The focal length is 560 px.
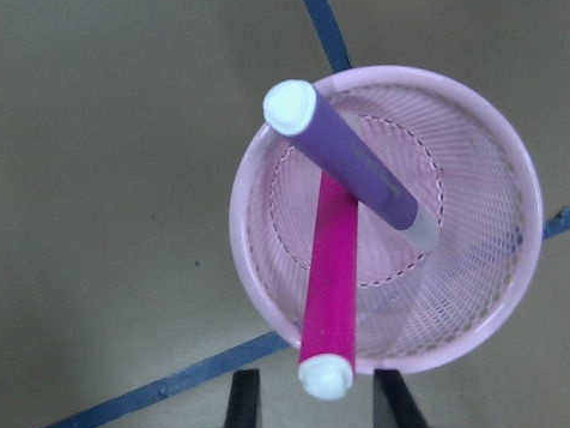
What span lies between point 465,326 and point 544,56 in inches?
5.90

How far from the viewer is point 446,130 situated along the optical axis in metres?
0.197

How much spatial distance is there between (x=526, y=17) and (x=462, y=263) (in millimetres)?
125

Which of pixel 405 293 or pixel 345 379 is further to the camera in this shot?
pixel 405 293

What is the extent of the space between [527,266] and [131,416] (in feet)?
0.665

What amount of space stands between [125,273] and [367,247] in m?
0.116

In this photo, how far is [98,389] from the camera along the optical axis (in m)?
0.273

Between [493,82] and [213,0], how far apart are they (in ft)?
0.439

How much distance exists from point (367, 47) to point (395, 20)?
0.057 ft

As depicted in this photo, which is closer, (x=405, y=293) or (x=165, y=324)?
(x=405, y=293)

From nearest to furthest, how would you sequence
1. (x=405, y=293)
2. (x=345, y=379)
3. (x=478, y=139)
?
(x=345, y=379) < (x=478, y=139) < (x=405, y=293)

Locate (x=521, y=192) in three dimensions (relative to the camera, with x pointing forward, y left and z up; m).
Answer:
(0.161, -0.068, 0.006)

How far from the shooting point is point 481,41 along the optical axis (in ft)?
0.829

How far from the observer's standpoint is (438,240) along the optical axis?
240mm

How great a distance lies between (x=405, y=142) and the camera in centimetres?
25.1

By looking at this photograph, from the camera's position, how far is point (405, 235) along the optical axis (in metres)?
0.231

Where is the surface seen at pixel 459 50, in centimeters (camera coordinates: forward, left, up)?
(25.3, -7.9, 7.4)

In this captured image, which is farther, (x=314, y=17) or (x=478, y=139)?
(x=314, y=17)

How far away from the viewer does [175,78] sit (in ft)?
0.847

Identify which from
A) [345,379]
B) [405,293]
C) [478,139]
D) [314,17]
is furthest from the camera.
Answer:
[314,17]

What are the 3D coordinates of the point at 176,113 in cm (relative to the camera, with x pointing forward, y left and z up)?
(26.0, 5.1, 4.7)

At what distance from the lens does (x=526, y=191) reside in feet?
0.523

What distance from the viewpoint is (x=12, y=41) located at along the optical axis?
0.851ft
